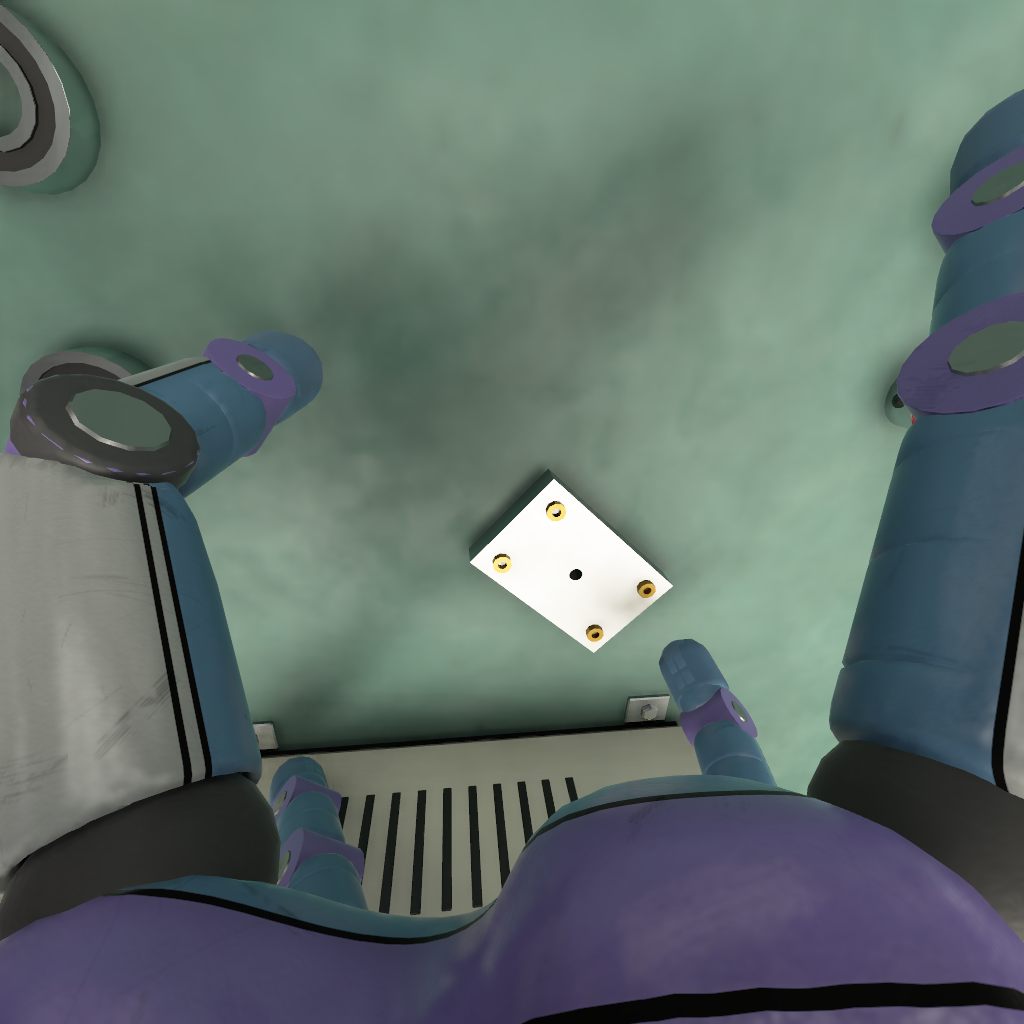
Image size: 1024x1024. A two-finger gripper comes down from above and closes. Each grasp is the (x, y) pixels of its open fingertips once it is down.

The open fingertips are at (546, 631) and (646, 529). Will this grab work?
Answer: Yes

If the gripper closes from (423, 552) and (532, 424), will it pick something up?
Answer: No

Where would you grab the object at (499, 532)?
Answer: [[516, 613], [630, 508]]

